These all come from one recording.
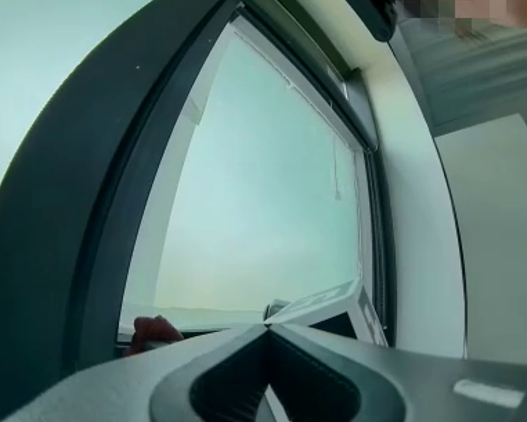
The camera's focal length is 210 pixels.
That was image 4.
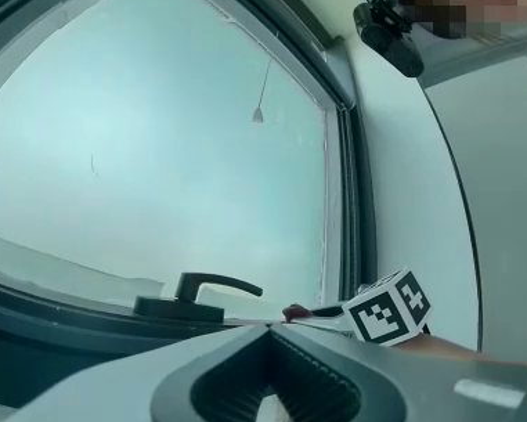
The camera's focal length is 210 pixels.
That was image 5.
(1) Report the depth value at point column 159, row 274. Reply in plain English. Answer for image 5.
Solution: The depth is 25.4 centimeters.
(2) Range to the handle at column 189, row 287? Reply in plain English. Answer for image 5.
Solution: 24.6 centimeters from the camera.
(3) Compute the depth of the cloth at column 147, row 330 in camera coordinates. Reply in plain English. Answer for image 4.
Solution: The depth is 16.0 centimeters.
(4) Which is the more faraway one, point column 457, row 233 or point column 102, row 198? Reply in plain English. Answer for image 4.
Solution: My answer is point column 457, row 233.
